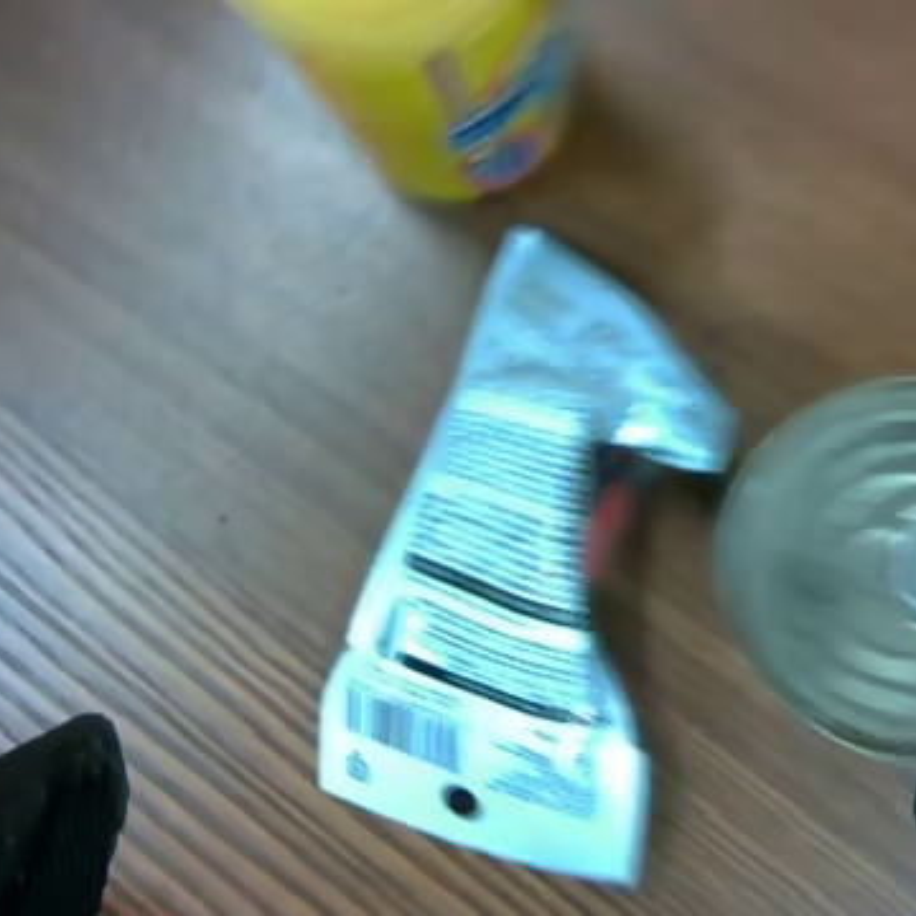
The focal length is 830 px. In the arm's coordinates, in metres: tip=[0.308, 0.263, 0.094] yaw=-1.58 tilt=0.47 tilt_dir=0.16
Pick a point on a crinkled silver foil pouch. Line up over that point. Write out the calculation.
Crinkled silver foil pouch: pixel (507, 611)
Where the gripper would land: (554, 638)
Offset right in the image ≈ -0.009 m
Offset up in the image ≈ 0.005 m
Image right, in the arm's axes = (cos(yaw), sin(yaw)) = (cos(-1.58), sin(-1.58)) = (-0.009, -1.000)
Image up, in the arm's axes = (-sin(yaw), cos(yaw)) = (1.000, -0.009)
Move = offset right × image right + offset up × image up = -0.009 × (-0.009, -1.000) + 0.005 × (1.000, -0.009) = (0.005, 0.009) m
Goal = tip + move = (0.308, 0.263) + (0.005, 0.009) = (0.313, 0.272) m
Distance to move = √(0.005² + 0.009²) = 0.010 m
Lined up to begin with (within 0.02 m)? 0.010 < 0.02, so yes
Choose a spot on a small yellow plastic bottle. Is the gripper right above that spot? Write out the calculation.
Small yellow plastic bottle: pixel (441, 92)
Where the gripper would land: (554, 638)
Offset right in the image ≈ -0.019 m
Offset up in the image ≈ 0.101 m
Image right, in the arm's axes = (cos(yaw), sin(yaw)) = (cos(-1.58), sin(-1.58)) = (-0.009, -1.000)
Image up, in the arm's axes = (-sin(yaw), cos(yaw)) = (1.000, -0.009)
Move = offset right × image right + offset up × image up = -0.019 × (-0.009, -1.000) + 0.101 × (1.000, -0.009) = (0.101, 0.018) m
Goal = tip + move = (0.308, 0.263) + (0.101, 0.018) = (0.409, 0.281) m
Distance to move = √(0.101² + 0.018²) = 0.103 m
Lined up (within 0.02 m)? 0.103 ≥ 0.02, so no
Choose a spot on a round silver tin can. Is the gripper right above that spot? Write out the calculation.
Round silver tin can: pixel (914, 566)
Where the gripper would land: (554, 638)
Offset right in the image ≈ 0.071 m
Offset up in the image ≈ 0.016 m
Image right, in the arm's axes = (cos(yaw), sin(yaw)) = (cos(-1.58), sin(-1.58)) = (-0.009, -1.000)
Image up, in the arm's axes = (-sin(yaw), cos(yaw)) = (1.000, -0.009)
Move = offset right × image right + offset up × image up = 0.071 × (-0.009, -1.000) + 0.016 × (1.000, -0.009) = (0.015, -0.071) m
Goal = tip + move = (0.308, 0.263) + (0.015, -0.071) = (0.323, 0.192) m
Distance to move = √(0.015² + (-0.071)²) = 0.073 m
Lined up (within 0.02 m)? 0.073 ≥ 0.02, so no
